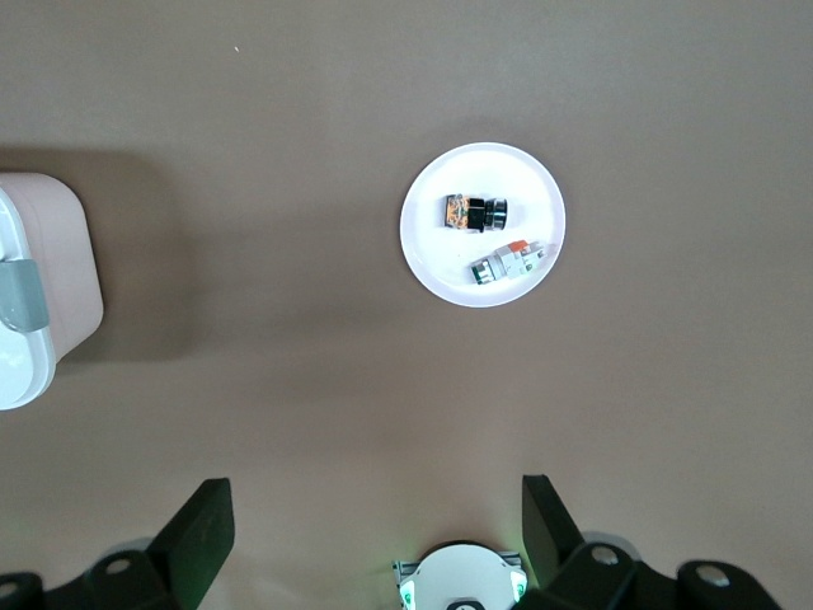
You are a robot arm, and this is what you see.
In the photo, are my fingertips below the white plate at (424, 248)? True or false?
true

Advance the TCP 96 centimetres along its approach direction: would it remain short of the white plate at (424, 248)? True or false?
false

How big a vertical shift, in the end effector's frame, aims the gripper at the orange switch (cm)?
up 11.6 centimetres

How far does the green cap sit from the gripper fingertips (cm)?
42.0 centimetres

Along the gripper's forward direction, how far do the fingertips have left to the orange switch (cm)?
38.1 centimetres

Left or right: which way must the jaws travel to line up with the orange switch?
right

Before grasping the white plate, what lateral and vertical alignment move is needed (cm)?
right 3.2 centimetres; up 8.0 centimetres

